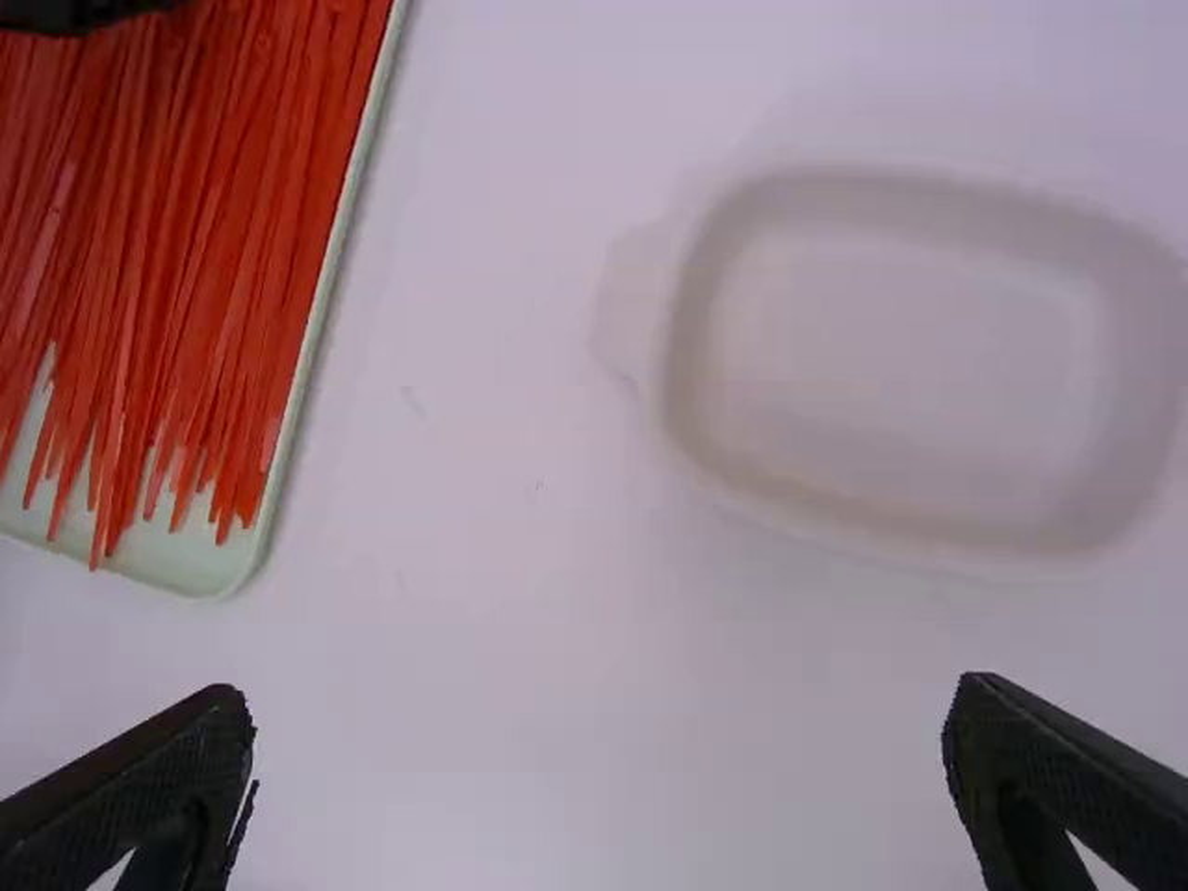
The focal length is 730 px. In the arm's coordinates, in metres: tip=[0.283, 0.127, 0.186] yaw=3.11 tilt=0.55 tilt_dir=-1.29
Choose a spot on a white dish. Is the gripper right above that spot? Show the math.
White dish: at (917, 366)
Going straight down, the gripper lands at: (698, 569)
Error right in the picture ~ 0.091 m
Error up in the picture ~ 0.084 m
Picture right, in the arm's axes = (cos(yaw), sin(yaw)) = (cos(3.11), sin(3.11)) = (-1.000, 0.032)
Picture up, in the arm's axes = (-sin(yaw), cos(yaw)) = (-0.032, -1.000)
Move = error right * picture right + error up * picture up = 0.091 * (-1.000, 0.032) + 0.084 * (-0.032, -1.000) = (-0.094, -0.081) m
New position = tip + move = (0.283, 0.127) + (-0.094, -0.081) = (0.189, 0.046) m
Length of the move = sqrt((-0.094)**2 + (-0.081)**2) = 0.124 m
Lined up (within 0.02 m)? 0.124 >= 0.02, so no
